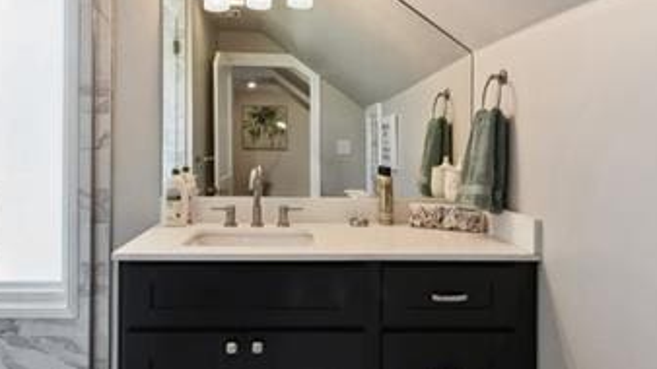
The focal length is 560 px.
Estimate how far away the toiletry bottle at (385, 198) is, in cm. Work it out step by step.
Edge pixels: (383, 165), (386, 225)
True span ≈ 24.4 cm
Span in pixels = √((386 - 383)² + (225 - 165)²) = 60 px
Distance = focal length · true span / span in pixels = 560 · 24.4 / 60 = 227.7 cm
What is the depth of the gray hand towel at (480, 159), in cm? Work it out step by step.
Edge pixels: (494, 107), (481, 209)
True span ≈ 34.5 cm
Span in pixels = √((494 - 481)² + (209 - 107)²) = 103 px
Distance = focal length · true span / span in pixels = 560 · 34.5 / 103 = 187.6 cm
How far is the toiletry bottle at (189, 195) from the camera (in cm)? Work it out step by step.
Edge pixels: (188, 165), (189, 224)
True span ≈ 23.6 cm
Span in pixels = √((189 - 188)² + (224 - 165)²) = 59 px
Distance = focal length · true span / span in pixels = 560 · 23.6 / 59 = 224.0 cm
